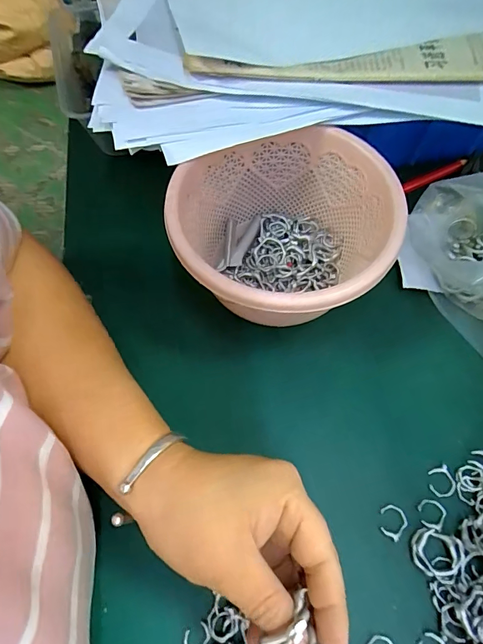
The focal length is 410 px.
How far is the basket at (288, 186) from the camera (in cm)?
29.1
